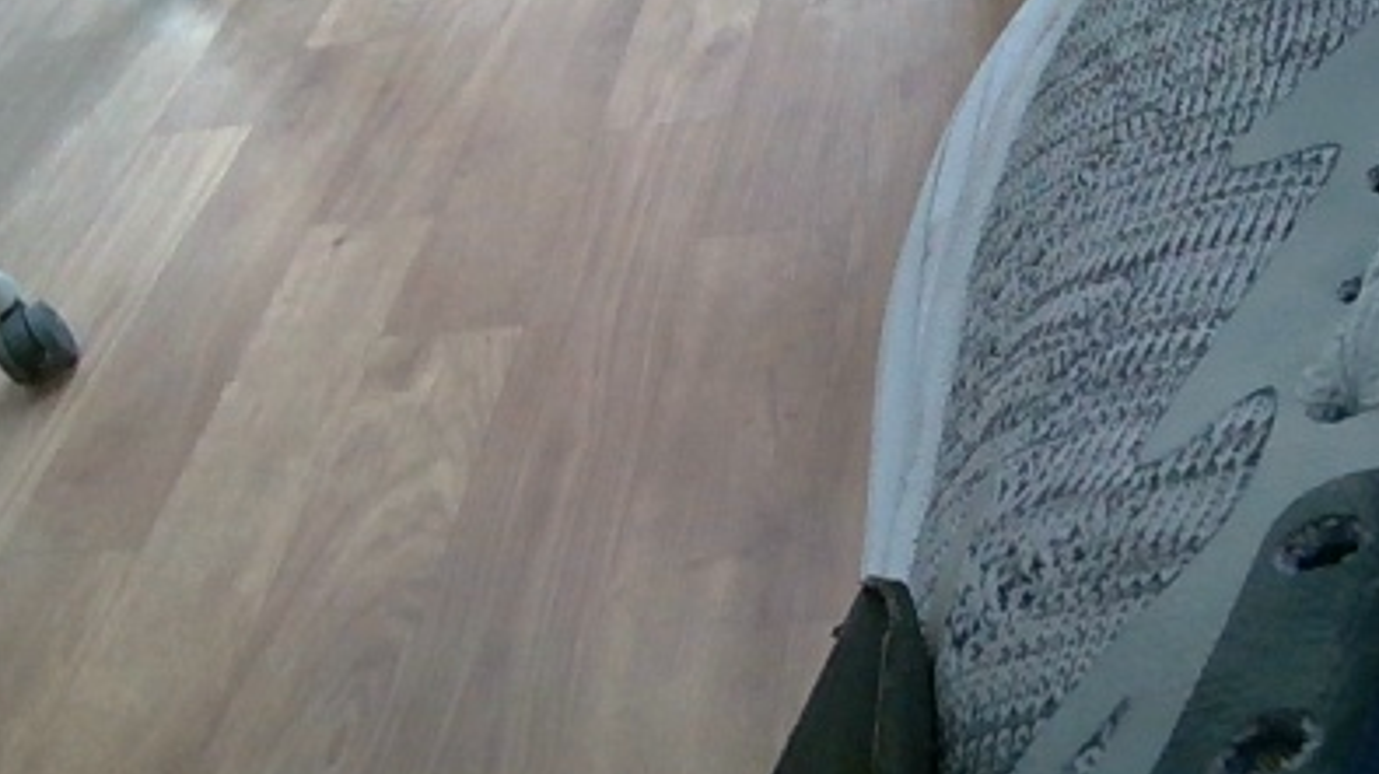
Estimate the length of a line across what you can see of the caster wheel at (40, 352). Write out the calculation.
Physical size ~ 6.2 cm
Edge pixels: (3, 315), (65, 377)
Size in pixels = sqrt((65 - 3)**2 + (377 - 315)**2) = 88 px
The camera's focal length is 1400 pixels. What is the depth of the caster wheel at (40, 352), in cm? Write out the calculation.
Distance from the camera = focal length * physical size / size in pixels = 1400 * 6.2 / 88 = 98.6 cm
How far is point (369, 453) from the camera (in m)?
0.88
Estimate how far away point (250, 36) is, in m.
1.34
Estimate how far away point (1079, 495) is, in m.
0.09
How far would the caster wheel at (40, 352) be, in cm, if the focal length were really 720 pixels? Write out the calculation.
Distance from the camera = focal length * physical size / size in pixels = 720 * 6.2 / 88 = 50.7 cm
